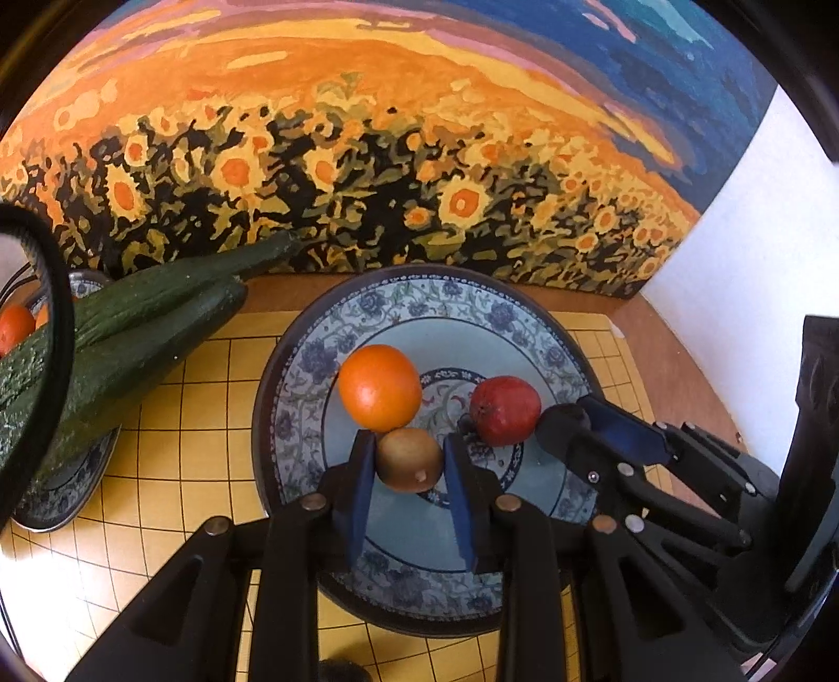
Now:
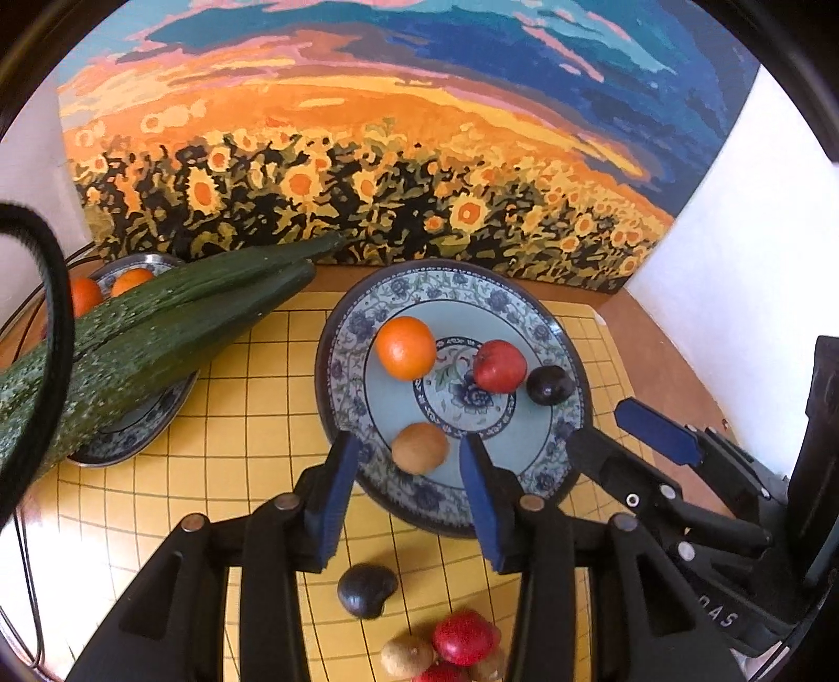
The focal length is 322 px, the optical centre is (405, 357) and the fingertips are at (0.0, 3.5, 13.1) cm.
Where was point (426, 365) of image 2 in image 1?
[406, 411]
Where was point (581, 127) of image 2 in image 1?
[608, 95]
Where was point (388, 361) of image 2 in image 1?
[356, 408]
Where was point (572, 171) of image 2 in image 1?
[597, 151]
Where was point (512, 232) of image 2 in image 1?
[519, 227]
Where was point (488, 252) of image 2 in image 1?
[488, 252]
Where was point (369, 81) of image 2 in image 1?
[322, 26]
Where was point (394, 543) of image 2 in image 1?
[367, 633]
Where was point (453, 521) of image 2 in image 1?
[440, 615]
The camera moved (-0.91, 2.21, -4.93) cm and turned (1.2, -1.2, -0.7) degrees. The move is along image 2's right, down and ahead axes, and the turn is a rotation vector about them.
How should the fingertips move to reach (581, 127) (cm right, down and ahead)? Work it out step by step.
Match in image 1: (608, 95)
Lens distortion: too large to triangulate
Estimated depth ≈ 14.2 cm
Right of the camera ≈ 11.2 cm
Down from the camera ≈ -14.7 cm
Offset = (right, down, depth) - fingertips = (11.2, -14.7, 14.2) - (0.0, 3.5, 13.1) = (11.2, -18.2, 1.1) cm
Between the fingers? no
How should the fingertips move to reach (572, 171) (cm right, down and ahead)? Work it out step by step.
Match in image 1: (597, 151)
Lens distortion: too large to triangulate
Estimated depth ≈ 17.3 cm
Right of the camera ≈ 11.6 cm
Down from the camera ≈ -12.9 cm
Offset = (right, down, depth) - fingertips = (11.6, -12.9, 17.3) - (0.0, 3.5, 13.1) = (11.6, -16.4, 4.2) cm
Between the fingers? no
